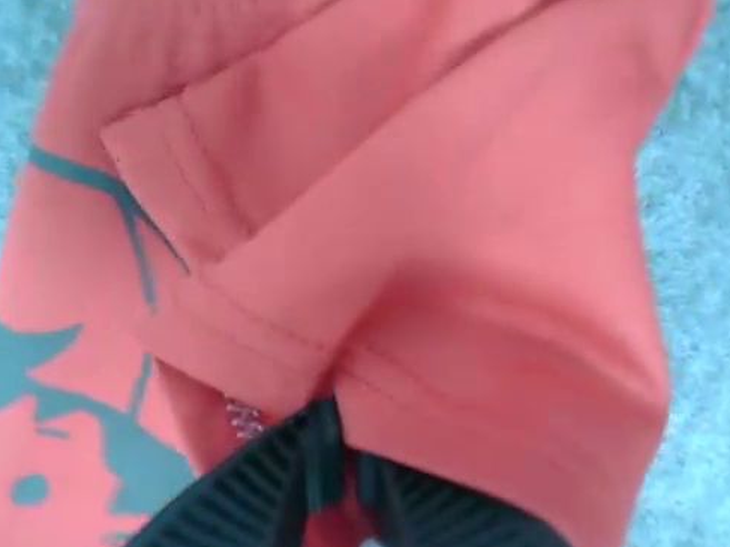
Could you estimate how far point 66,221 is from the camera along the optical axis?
143mm

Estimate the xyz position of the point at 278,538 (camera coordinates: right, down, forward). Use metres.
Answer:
(-0.012, 0.038, 0.095)

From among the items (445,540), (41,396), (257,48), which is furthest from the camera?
(41,396)

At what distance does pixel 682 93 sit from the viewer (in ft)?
0.466

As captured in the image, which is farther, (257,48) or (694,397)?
(694,397)

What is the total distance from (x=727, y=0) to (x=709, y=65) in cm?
1.2

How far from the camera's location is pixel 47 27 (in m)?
0.151

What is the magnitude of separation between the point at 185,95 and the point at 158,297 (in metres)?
0.043

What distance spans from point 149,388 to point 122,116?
0.198 feet

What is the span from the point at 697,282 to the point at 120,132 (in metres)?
0.128

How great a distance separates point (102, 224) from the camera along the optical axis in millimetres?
144

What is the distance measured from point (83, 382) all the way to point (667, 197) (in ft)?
0.450

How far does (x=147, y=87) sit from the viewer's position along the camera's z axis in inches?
5.39

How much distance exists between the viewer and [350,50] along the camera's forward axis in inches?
5.11

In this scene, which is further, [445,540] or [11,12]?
[11,12]

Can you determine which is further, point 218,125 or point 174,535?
point 218,125

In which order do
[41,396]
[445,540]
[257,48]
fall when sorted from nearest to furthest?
1. [445,540]
2. [257,48]
3. [41,396]

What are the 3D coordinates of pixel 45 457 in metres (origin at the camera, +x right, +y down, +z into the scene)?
(-0.077, 0.044, 0.163)

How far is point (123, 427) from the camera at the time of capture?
0.535 ft

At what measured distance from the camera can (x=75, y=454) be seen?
0.540ft

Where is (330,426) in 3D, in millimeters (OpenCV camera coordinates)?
(-6, 27, 118)

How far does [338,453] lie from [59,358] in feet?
0.242

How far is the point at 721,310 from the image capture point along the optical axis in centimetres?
15.3
